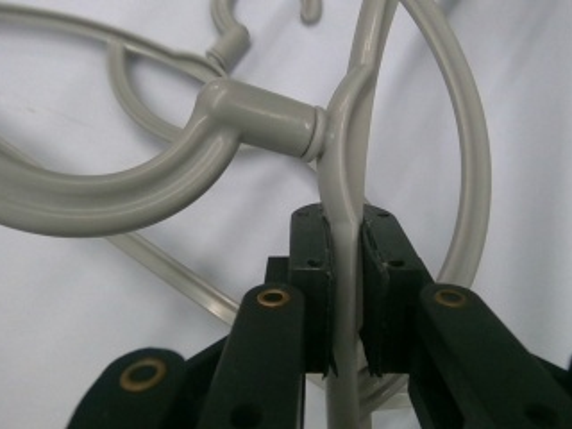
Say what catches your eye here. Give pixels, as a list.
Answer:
- grey hanger (342,168)

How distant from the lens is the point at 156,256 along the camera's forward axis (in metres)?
0.197

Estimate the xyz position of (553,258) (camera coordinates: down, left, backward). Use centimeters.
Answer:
(2.0, -12.4, -17.4)

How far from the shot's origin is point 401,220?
187 mm

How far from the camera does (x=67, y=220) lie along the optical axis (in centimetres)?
7.7

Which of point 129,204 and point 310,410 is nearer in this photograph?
point 129,204

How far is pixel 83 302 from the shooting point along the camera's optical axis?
7.73 inches

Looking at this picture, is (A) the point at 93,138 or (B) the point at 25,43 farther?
(B) the point at 25,43

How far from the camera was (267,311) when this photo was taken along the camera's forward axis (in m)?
0.069

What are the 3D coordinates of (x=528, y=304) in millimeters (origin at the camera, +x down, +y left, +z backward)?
(41, -110, -170)

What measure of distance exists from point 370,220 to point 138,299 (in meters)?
0.140

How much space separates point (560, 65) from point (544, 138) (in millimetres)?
44

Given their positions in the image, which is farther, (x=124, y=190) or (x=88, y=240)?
(x=88, y=240)

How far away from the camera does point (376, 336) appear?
8.1 cm

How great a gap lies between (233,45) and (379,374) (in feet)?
0.631

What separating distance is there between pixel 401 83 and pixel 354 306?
0.155 meters

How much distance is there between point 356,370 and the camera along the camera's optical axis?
8.7 centimetres

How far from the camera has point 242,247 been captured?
0.193 metres
